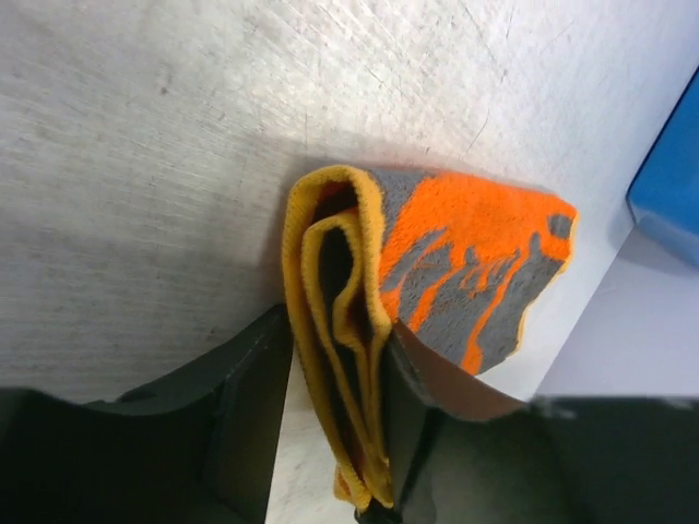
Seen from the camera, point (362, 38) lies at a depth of 12.2 cm.
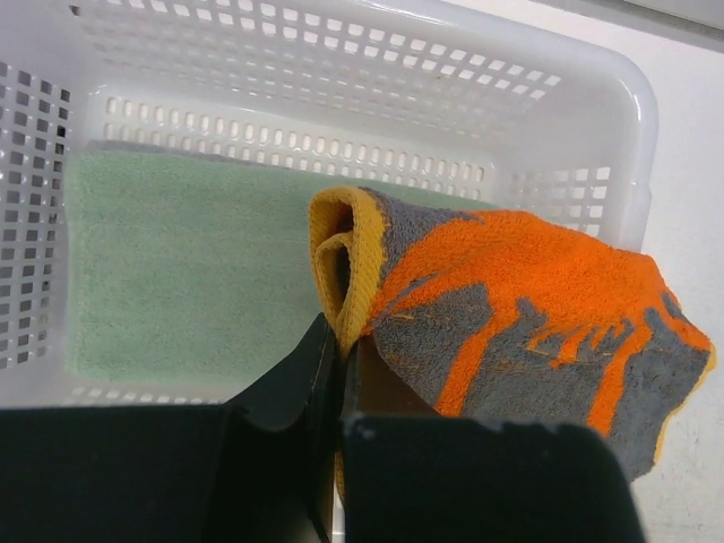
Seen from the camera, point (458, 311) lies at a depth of 18.2 cm.
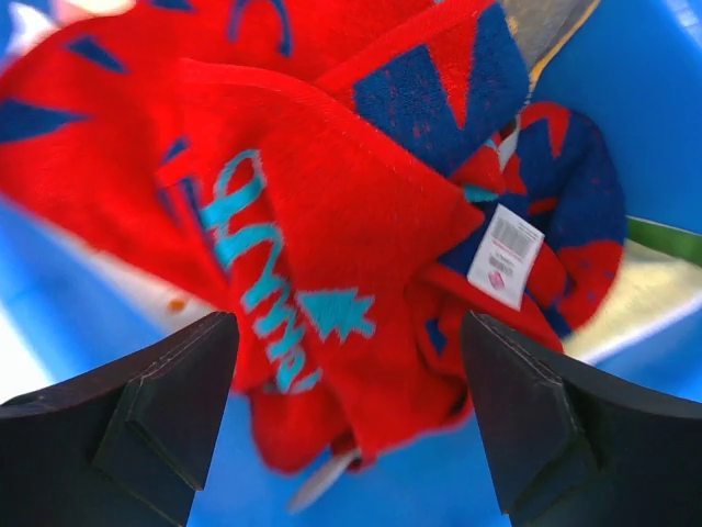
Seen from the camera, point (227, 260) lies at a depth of 17.6 cm.
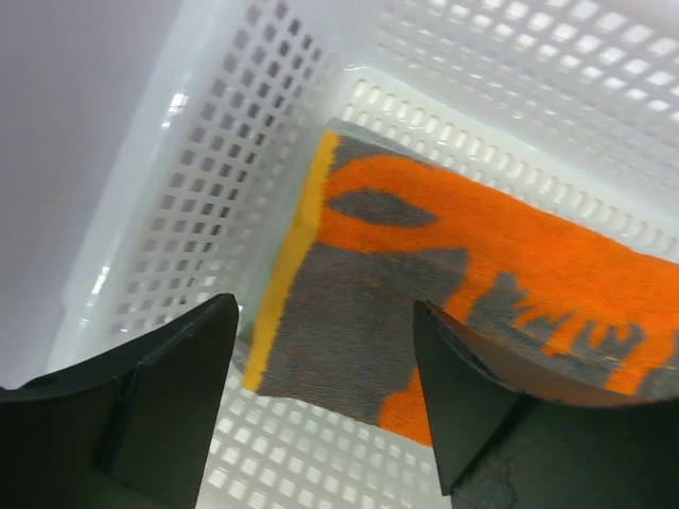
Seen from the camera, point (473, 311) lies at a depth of 20.3 cm.
